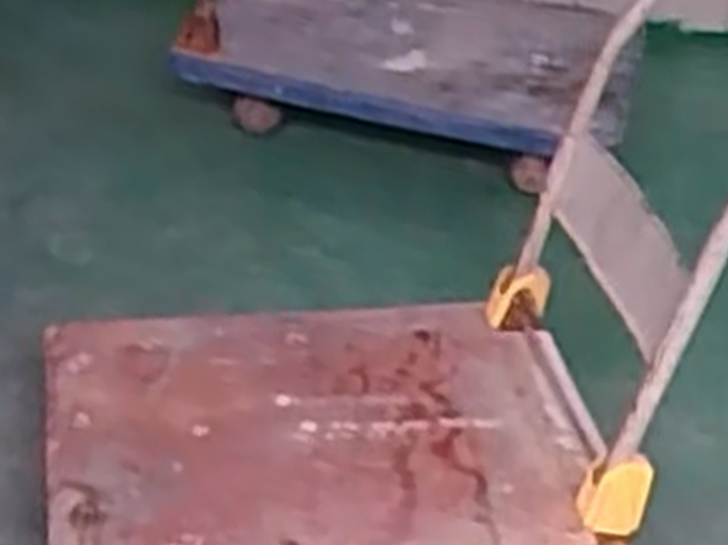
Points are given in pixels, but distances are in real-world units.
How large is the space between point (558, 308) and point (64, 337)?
28.54 inches

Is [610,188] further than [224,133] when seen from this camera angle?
No

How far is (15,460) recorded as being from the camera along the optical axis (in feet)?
6.318

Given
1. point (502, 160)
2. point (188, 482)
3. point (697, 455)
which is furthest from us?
point (502, 160)

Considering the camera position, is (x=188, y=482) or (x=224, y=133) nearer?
(x=188, y=482)

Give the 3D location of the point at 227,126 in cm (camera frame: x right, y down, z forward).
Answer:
(-25.0, -26.8, 261.9)

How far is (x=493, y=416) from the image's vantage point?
5.910 feet

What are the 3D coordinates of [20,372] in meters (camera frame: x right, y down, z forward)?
(-0.500, 0.146, 2.077)

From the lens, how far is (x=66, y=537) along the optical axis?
62.64 inches

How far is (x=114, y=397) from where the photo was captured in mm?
1778

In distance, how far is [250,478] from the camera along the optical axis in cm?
167.7

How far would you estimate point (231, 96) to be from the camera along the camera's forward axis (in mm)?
2647

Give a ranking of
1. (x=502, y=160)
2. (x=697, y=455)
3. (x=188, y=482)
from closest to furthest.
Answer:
(x=188, y=482), (x=697, y=455), (x=502, y=160)

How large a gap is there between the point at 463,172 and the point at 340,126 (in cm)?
23.4

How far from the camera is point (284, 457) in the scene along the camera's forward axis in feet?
5.630

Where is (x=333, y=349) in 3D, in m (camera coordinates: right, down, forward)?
(-0.040, 0.103, 1.901)

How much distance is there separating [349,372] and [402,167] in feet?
2.366

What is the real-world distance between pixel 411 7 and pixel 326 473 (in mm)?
1357

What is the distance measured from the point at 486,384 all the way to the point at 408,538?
31.3 cm

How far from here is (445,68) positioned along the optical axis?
2625mm

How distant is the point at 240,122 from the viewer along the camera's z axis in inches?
103.64

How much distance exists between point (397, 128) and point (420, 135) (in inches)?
1.72

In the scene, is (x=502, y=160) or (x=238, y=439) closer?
(x=238, y=439)
